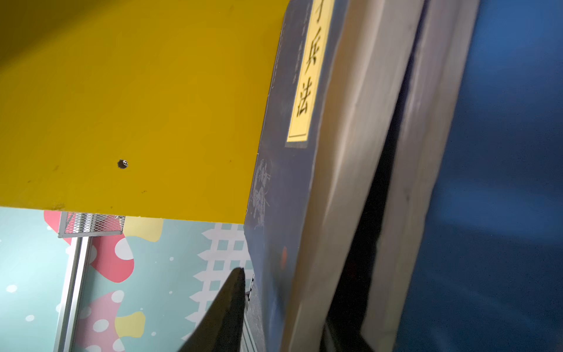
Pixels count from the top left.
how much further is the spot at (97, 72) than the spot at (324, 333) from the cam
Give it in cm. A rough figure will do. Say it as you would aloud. Six centimetres
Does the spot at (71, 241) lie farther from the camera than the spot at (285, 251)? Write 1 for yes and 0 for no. 1
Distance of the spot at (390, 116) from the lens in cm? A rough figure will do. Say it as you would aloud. Six centimetres
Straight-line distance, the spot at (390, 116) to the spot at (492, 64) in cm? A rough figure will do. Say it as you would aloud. Four centimetres
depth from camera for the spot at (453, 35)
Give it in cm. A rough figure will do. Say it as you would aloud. Seven centimetres
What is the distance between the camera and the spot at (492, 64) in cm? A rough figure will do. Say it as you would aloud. Seven centimetres
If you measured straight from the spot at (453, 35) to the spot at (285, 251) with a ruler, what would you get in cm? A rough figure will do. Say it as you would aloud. Ten centimetres
